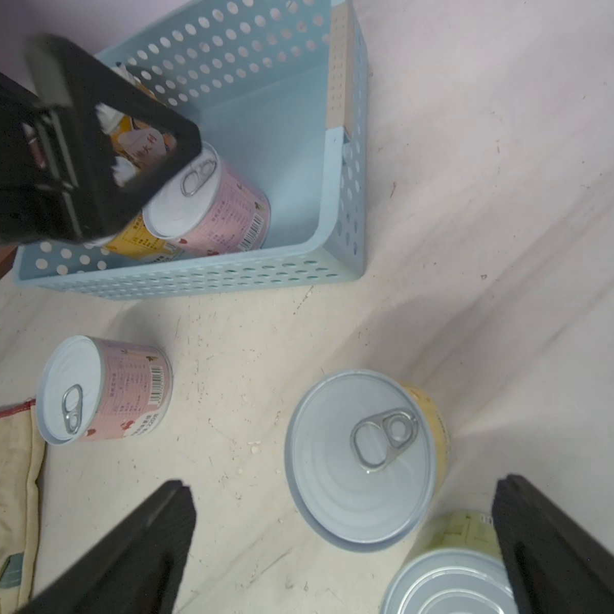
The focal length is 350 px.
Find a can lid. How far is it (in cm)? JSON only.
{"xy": [360, 461], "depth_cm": 16.2}
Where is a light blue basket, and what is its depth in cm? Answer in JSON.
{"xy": [258, 67], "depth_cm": 31.6}
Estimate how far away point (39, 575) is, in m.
0.313
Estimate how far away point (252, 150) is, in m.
0.326
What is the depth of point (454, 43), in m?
0.266
